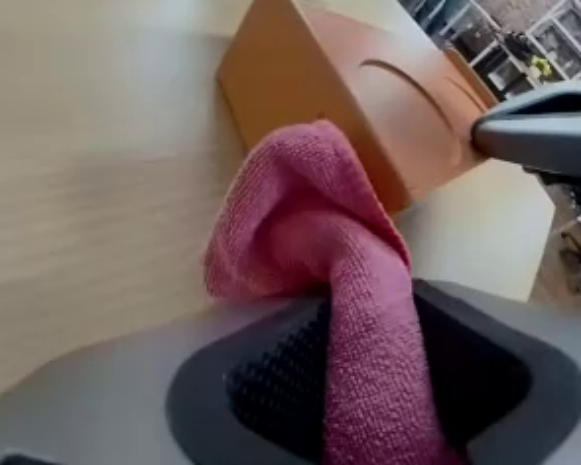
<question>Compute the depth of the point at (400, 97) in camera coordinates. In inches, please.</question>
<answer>5.4 in</answer>
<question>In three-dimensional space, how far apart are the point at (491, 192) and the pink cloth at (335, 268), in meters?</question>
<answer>0.320 m</answer>
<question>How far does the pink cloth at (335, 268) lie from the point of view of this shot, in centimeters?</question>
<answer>10.6 cm</answer>
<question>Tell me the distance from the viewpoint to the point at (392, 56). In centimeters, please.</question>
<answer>15.8 cm</answer>
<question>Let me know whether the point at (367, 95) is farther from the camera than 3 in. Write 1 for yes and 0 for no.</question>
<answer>1</answer>
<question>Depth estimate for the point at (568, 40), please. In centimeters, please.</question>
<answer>240.6 cm</answer>
